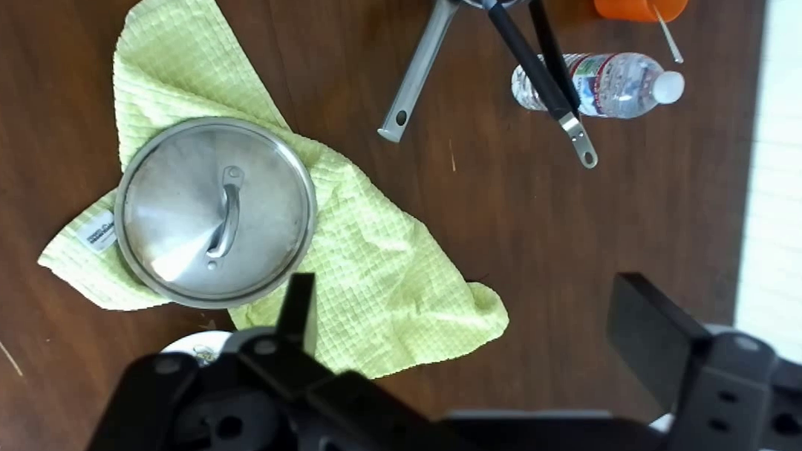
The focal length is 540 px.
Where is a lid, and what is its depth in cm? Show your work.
Location: (214, 210)
Opposite edges: (119, 190), (311, 235)
Apparent span = sqrt((311 - 119)^2 + (235 - 190)^2) = 197 px
Actual span: about 18.7 cm
Depth = focal length * actual span / apparent span = 540 * 18.7 / 197 = 51.3 cm
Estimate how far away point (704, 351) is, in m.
0.118
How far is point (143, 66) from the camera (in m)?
0.469
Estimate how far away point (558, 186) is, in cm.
73.4
